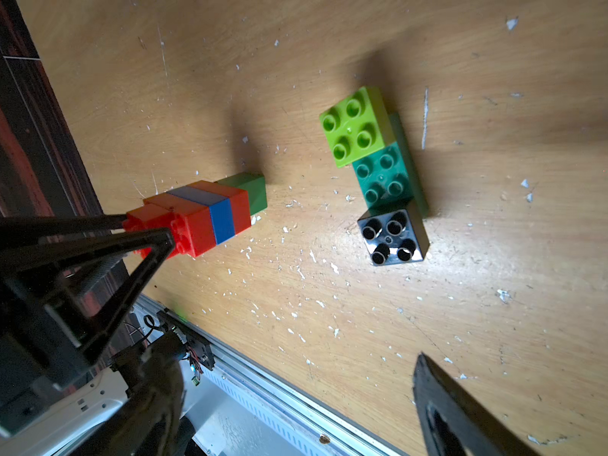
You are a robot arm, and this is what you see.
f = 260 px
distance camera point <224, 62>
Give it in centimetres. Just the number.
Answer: 22.5
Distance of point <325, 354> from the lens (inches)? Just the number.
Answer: 11.5
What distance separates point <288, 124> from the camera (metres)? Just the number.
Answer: 0.210
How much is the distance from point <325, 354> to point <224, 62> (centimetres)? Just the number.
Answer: 29.6
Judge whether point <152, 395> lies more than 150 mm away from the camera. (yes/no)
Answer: No
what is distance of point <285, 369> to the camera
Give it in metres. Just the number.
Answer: 0.356
